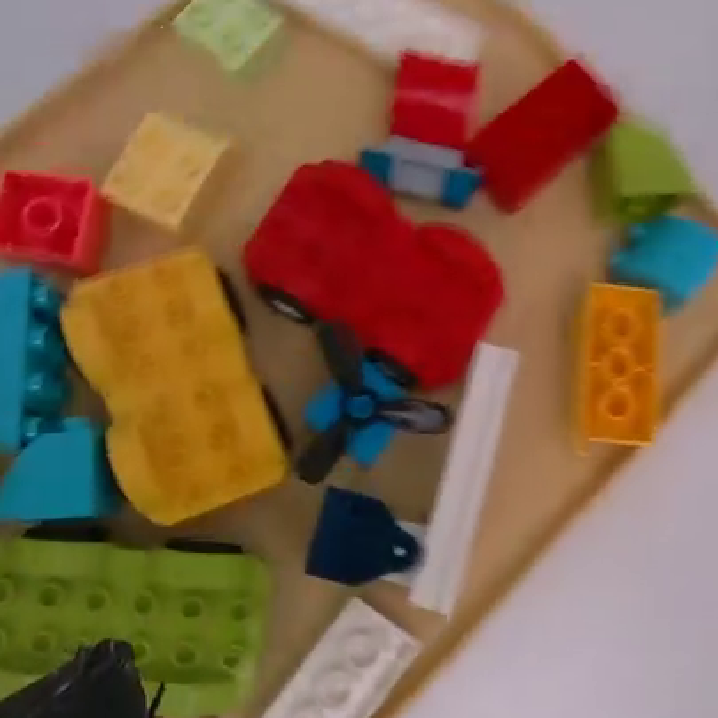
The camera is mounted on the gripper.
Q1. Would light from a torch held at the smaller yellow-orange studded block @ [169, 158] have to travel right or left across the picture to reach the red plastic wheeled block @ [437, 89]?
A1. Right.

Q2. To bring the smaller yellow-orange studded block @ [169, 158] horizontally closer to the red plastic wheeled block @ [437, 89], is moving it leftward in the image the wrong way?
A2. Yes.

